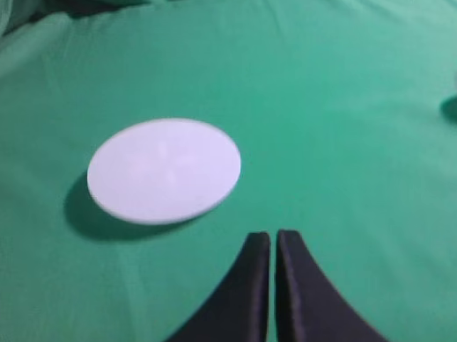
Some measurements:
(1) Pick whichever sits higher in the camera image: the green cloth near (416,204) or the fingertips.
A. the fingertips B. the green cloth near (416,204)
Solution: B
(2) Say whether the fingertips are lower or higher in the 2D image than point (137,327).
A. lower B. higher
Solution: B
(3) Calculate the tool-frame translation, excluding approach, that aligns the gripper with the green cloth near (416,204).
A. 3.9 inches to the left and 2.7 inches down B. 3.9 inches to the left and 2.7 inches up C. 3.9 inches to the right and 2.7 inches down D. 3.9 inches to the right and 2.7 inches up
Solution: C
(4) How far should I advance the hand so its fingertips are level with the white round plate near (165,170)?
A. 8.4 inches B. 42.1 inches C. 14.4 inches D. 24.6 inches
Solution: A
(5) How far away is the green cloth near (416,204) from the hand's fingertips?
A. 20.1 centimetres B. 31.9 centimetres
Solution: A
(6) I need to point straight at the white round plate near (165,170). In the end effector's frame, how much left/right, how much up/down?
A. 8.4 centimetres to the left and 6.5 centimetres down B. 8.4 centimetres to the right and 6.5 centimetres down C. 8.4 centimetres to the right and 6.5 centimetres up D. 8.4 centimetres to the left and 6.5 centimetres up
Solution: A
